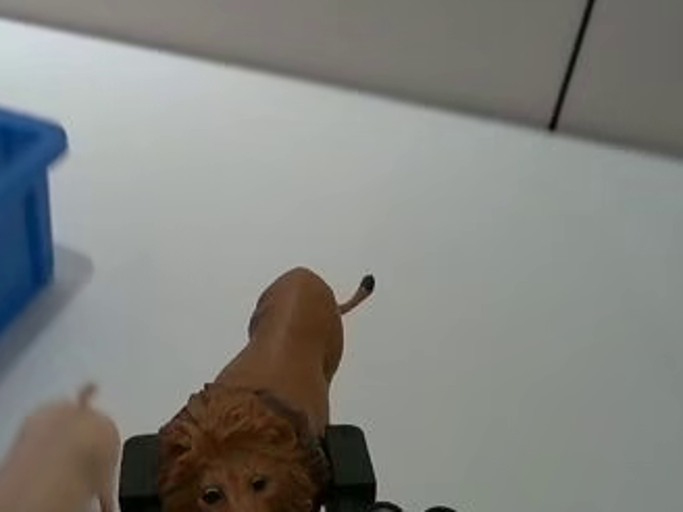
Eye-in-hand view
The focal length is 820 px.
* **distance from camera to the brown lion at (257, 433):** 156 mm
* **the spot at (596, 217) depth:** 441 mm
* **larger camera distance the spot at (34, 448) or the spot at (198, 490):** the spot at (34, 448)
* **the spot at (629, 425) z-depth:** 328 mm
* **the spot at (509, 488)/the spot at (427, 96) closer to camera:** the spot at (509, 488)
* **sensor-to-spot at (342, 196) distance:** 434 mm
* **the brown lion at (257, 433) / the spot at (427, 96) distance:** 406 mm
